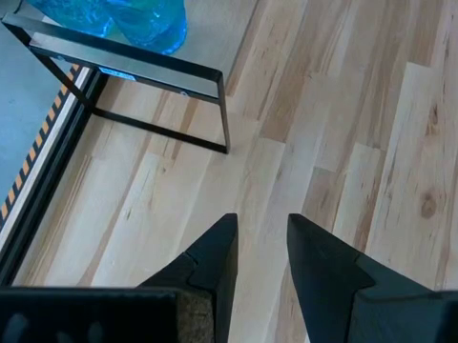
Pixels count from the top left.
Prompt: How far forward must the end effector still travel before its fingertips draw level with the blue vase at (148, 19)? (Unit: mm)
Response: 169

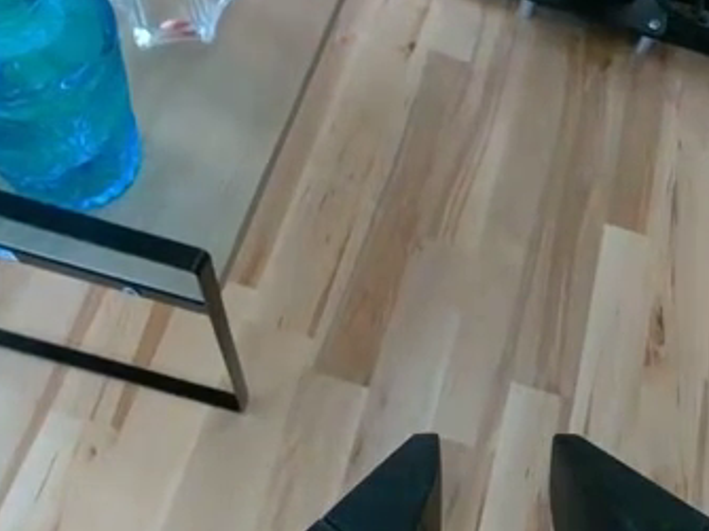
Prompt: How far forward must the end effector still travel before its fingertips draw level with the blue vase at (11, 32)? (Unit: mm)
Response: 151

